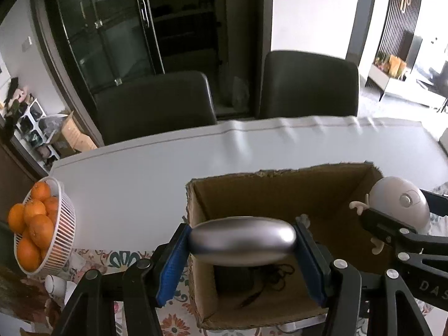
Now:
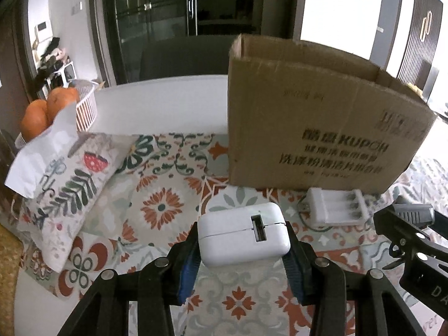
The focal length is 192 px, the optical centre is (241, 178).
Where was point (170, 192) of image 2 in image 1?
[176, 317]
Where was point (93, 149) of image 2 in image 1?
hidden
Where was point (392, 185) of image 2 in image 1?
hidden
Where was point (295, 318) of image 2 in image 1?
out of view
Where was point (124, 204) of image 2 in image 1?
hidden
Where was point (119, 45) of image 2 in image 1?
[79, 69]
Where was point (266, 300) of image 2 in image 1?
out of view
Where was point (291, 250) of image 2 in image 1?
on the gripper
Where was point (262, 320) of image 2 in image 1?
out of view
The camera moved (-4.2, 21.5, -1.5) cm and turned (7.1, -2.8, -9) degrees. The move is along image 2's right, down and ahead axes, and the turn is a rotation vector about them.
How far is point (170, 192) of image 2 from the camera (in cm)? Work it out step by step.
Match in image 1: (176, 317)
Lens distortion: too large to triangulate
Depth by eye ≈ 22.5 cm
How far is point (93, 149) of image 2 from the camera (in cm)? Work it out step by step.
Match in image 1: hidden, so can't triangulate
Depth by eye ≈ 19.4 cm
